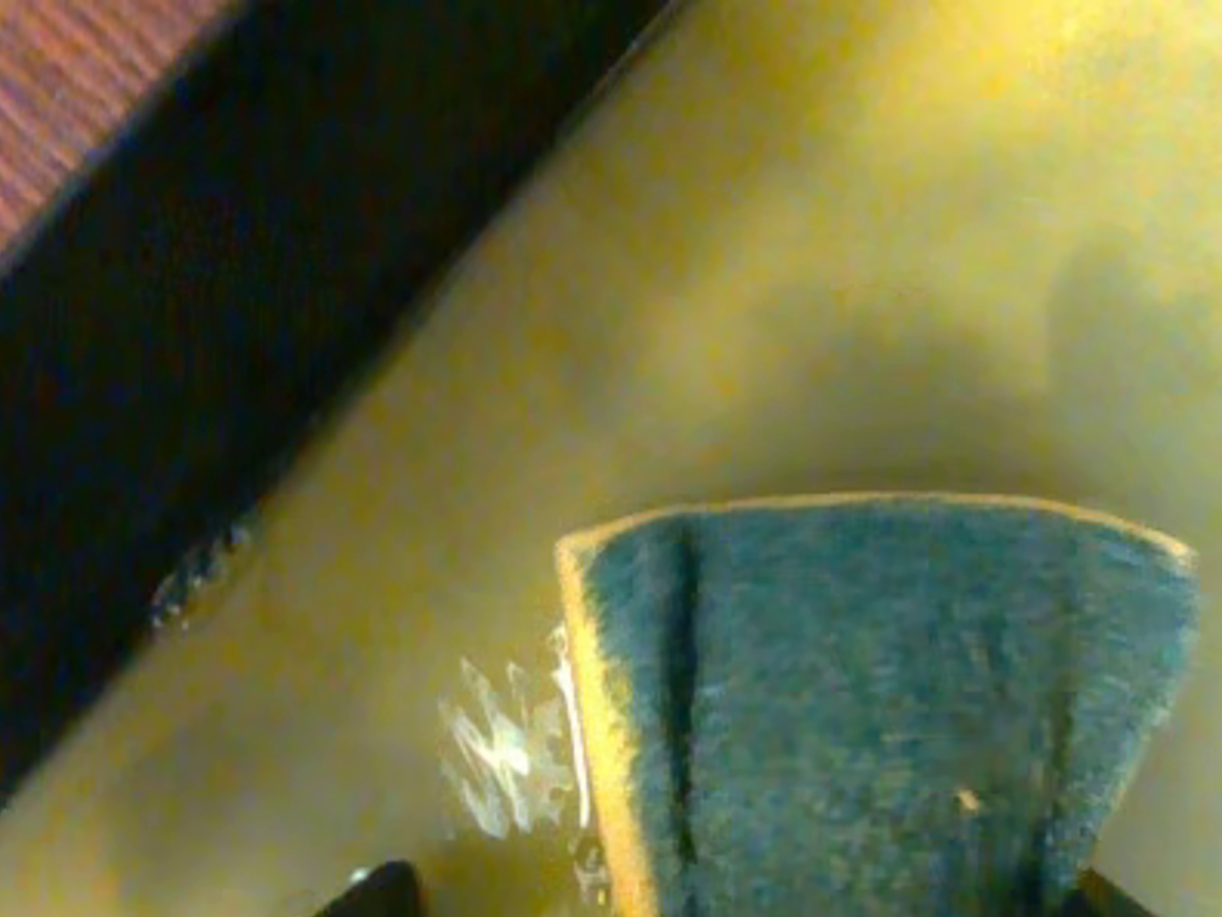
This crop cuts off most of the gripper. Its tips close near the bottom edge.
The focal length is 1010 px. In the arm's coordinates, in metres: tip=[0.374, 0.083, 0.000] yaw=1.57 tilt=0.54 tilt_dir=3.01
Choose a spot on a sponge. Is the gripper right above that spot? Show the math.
Sponge: at (877, 665)
Spot straight below the gripper: (724, 913)
Error right in the picture ≈ 0.011 m
Error up in the picture ≈ 0.024 m
Picture right, in the arm's axes = (cos(yaw), sin(yaw)) = (cos(1.57), sin(1.57)) = (0.001, 1.000)
Picture up, in the arm's axes = (-sin(yaw), cos(yaw)) = (-1.000, 0.001)
Move = error right * picture right + error up * picture up = 0.011 * (0.001, 1.000) + 0.024 * (-1.000, 0.001) = (-0.024, 0.011) m
Target = tip + move = (0.374, 0.083) + (-0.024, 0.011) = (0.350, 0.094) m
Length of the move = sqrt((-0.024)^2 + 0.011^2) = 0.026 m
Lined up (within 0.02 m)? 0.026 >= 0.02, so no
